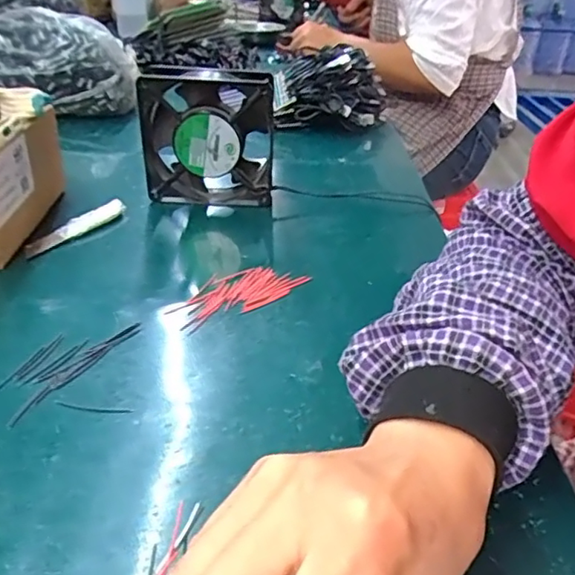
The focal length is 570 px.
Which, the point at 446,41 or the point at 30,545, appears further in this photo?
the point at 446,41

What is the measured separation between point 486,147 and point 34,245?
0.964 metres

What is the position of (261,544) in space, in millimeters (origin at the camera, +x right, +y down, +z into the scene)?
(-8, 78, 173)

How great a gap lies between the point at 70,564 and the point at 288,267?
0.894 feet

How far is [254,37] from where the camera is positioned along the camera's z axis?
1279 mm

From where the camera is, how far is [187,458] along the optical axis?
0.302m

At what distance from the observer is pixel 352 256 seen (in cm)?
48.7

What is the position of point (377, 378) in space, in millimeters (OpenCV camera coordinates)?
(45, 46, 285)

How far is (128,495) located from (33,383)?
0.361 feet

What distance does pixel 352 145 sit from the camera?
74.0 cm

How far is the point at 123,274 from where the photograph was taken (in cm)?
45.1

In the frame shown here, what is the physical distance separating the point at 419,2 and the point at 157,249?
0.707m

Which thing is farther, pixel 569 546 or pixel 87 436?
pixel 87 436

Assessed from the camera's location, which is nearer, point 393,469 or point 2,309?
point 393,469

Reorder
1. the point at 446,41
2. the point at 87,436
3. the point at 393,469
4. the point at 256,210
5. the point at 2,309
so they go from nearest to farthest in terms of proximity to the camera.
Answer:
the point at 393,469, the point at 87,436, the point at 2,309, the point at 256,210, the point at 446,41

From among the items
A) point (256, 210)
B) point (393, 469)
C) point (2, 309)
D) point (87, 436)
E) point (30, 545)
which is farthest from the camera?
point (256, 210)

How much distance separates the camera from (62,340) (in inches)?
14.91

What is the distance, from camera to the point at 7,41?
722mm

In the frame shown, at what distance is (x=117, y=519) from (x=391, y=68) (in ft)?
3.206

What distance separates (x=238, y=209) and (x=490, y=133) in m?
0.787

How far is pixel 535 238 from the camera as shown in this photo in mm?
330

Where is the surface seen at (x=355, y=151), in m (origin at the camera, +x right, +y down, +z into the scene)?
(0.089, -0.179, 0.747)

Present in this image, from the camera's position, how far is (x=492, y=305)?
11.43 inches
